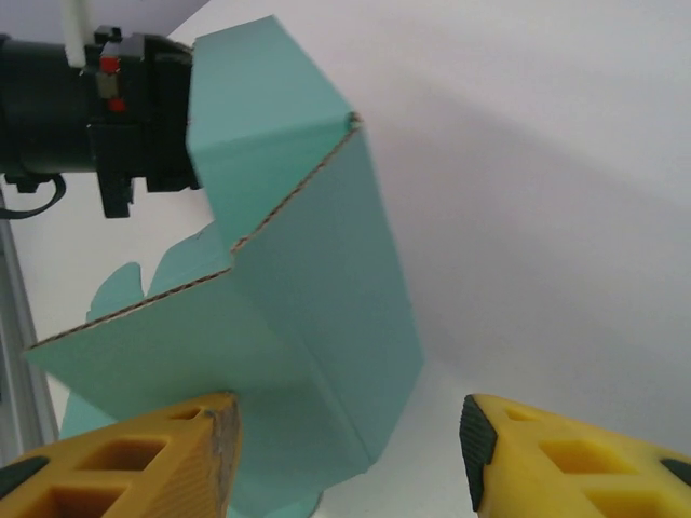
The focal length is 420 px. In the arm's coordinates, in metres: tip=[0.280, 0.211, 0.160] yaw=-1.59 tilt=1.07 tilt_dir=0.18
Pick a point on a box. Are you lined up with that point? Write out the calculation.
Box: pixel (293, 325)
Going straight down, the gripper lands at: (452, 480)
Gap right in the picture ≈ -0.006 m
Gap up in the picture ≈ 0.016 m
Picture right, in the arm's axes = (cos(yaw), sin(yaw)) = (cos(-1.59), sin(-1.59)) = (-0.019, -1.000)
Picture up, in the arm's axes = (-sin(yaw), cos(yaw)) = (1.000, -0.019)
Move = gap right × picture right + gap up × picture up = -0.006 × (-0.019, -1.000) + 0.016 × (1.000, -0.019) = (0.016, 0.006) m
Goal = tip + move = (0.280, 0.211) + (0.016, 0.006) = (0.296, 0.217) m
Length of the move = √(0.016² + 0.006²) = 0.017 m
Lined up (within 0.02 m)? 0.017 < 0.02, so yes
